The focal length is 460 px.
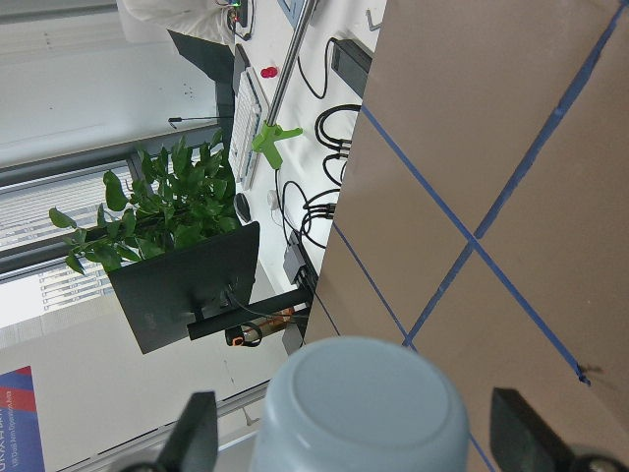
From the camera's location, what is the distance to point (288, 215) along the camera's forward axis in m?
1.204

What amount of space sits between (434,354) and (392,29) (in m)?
0.410

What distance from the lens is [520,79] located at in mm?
375

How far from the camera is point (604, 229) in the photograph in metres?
0.347

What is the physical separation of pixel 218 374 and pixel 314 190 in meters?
1.719

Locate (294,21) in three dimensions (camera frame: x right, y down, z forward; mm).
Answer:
(-39, -378, 803)

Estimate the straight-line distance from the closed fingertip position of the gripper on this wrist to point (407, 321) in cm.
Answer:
51.6

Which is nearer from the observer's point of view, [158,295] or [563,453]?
[563,453]

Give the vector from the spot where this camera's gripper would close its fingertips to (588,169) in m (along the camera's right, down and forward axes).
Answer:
(0.193, -0.108, 0.184)

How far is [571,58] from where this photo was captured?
331 mm

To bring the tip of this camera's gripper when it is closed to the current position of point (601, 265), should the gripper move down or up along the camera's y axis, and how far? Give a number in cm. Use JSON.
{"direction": "up", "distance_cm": 3.4}

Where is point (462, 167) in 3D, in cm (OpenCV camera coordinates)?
(14.8, -7.0, 46.5)

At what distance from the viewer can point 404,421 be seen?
0.399 ft

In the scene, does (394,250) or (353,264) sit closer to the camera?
(394,250)

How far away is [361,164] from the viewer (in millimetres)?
645

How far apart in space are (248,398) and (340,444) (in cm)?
122.8

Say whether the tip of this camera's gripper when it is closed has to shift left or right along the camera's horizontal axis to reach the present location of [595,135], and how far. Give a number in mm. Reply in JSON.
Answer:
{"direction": "right", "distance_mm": 191}

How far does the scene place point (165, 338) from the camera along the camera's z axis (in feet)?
3.906

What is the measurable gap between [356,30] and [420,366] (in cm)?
65.7

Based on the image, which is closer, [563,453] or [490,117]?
[563,453]

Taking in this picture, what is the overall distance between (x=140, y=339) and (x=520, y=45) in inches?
41.56

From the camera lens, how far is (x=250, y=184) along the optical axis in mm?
1448

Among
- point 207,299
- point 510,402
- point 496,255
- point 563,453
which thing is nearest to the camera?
point 563,453

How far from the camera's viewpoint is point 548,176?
377mm

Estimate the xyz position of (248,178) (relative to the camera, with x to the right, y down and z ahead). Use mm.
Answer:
(-211, -178, 1410)

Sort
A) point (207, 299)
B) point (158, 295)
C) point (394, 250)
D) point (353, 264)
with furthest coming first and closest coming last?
point (207, 299), point (158, 295), point (353, 264), point (394, 250)

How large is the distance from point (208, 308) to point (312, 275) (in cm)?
27.6
